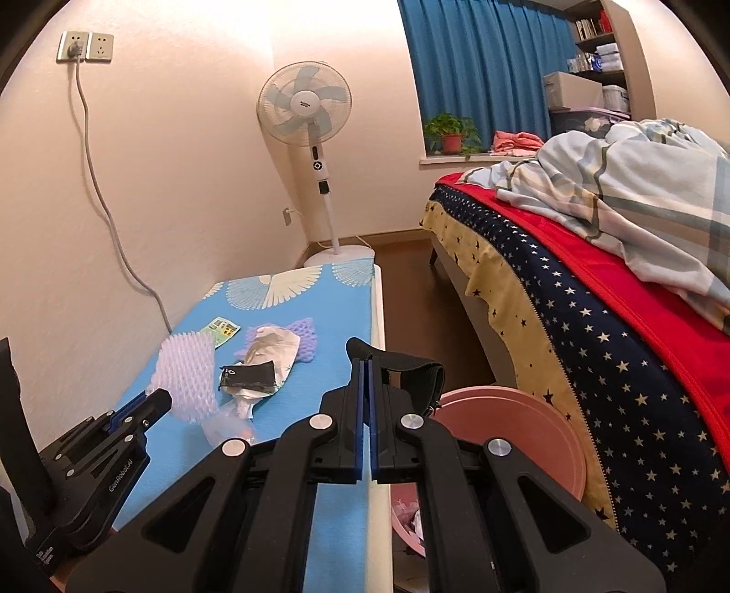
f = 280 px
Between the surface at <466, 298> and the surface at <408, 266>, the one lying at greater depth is the surface at <408, 266>.
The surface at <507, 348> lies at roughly 47 centimeters from the camera.
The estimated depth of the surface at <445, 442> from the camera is 7 centimeters.
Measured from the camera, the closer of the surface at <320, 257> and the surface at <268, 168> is the surface at <268, 168>.
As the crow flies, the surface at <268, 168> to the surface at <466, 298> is 105 centimeters.
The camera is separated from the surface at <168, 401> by 17 centimeters.
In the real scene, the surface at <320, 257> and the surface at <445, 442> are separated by 155 centimeters, point to point.
